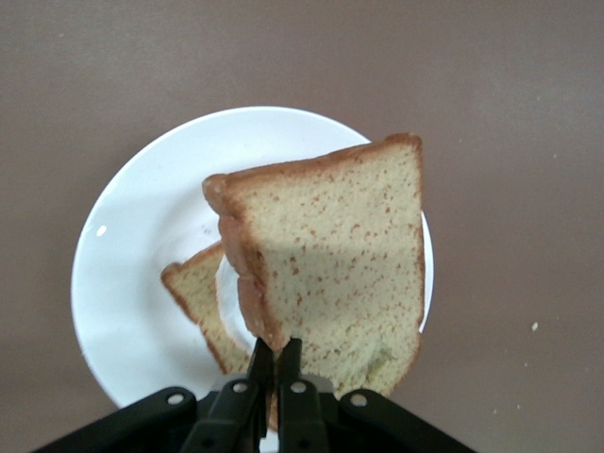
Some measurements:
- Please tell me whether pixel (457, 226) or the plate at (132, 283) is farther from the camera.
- pixel (457, 226)
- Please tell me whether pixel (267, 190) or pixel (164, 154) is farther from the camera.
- pixel (164, 154)
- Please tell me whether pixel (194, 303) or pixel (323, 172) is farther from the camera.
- pixel (194, 303)
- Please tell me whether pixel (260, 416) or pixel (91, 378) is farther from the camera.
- pixel (91, 378)
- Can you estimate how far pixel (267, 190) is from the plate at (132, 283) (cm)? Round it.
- approx. 13 cm
